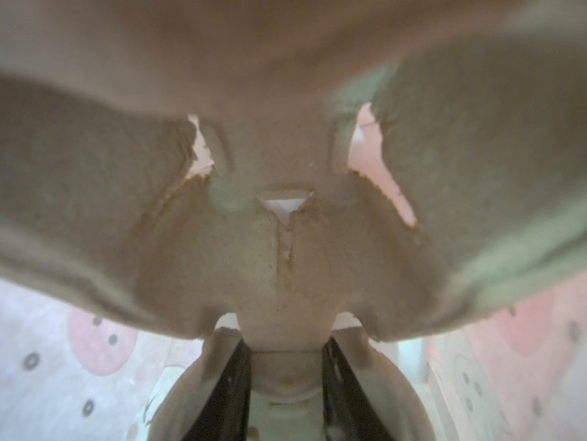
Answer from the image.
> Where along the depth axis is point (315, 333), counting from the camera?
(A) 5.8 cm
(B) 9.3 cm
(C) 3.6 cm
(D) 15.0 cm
B
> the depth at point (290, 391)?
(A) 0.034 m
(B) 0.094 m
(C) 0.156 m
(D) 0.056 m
B
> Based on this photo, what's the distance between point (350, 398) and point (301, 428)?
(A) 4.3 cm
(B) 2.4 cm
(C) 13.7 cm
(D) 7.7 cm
A
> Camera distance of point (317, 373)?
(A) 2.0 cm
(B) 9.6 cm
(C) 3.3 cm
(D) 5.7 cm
B
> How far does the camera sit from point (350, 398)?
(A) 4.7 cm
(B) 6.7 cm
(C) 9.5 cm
B
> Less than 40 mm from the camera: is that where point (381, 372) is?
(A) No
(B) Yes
A
